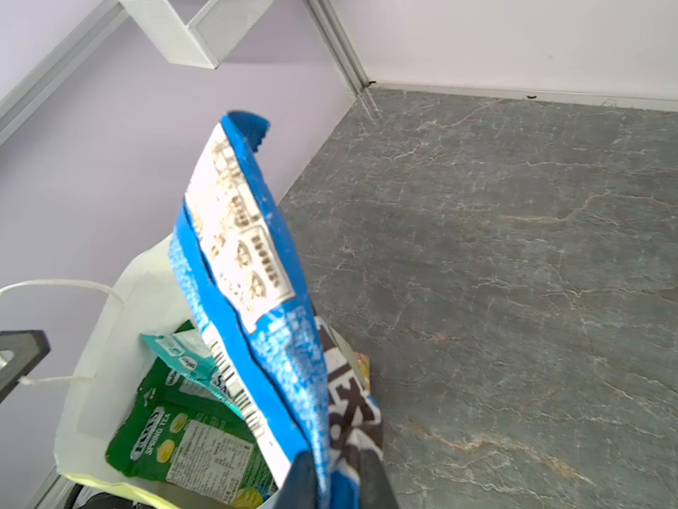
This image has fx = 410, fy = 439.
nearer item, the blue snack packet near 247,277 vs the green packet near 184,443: blue snack packet
